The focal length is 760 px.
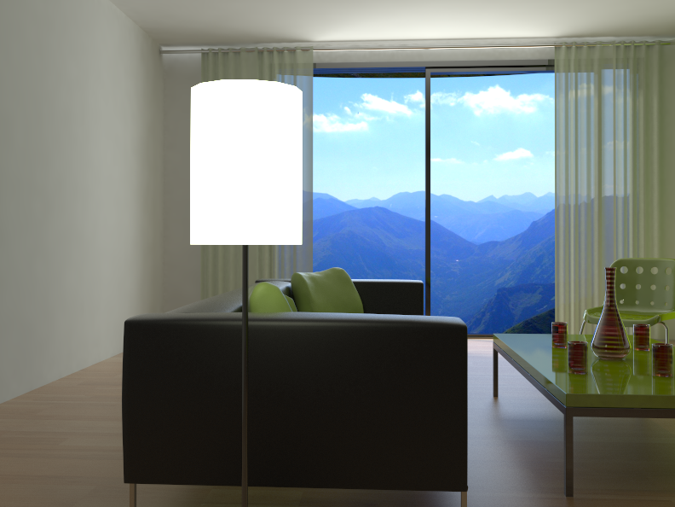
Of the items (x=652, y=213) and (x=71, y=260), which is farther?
(x=652, y=213)

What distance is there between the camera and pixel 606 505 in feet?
8.16

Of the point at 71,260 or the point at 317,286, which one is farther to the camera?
the point at 71,260

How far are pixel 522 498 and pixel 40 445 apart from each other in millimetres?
1970

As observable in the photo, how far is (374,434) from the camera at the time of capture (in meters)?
2.17

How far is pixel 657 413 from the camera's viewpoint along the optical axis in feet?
8.36

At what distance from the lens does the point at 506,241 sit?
503 inches

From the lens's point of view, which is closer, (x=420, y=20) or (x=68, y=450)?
(x=68, y=450)

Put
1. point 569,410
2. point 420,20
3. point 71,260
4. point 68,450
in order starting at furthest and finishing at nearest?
1. point 420,20
2. point 71,260
3. point 68,450
4. point 569,410

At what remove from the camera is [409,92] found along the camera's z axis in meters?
12.9

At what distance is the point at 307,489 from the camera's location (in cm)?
263

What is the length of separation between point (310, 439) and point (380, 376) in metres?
0.27

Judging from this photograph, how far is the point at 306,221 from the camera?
6722 millimetres

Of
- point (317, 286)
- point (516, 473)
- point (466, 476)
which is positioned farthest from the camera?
point (317, 286)

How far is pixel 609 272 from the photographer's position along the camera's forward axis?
3313 mm

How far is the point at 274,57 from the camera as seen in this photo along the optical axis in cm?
670

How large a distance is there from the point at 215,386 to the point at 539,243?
11071 mm

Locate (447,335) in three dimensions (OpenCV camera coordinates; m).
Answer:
(0.31, 0.23, 2.17)

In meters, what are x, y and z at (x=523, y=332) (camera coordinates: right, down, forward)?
(3.11, 1.32, 12.71)

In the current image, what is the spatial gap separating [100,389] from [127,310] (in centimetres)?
165

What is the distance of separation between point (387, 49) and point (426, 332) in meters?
4.93

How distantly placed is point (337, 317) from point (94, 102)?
368cm

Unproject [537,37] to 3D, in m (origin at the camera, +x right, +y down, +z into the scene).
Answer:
(1.74, -1.88, 6.57)
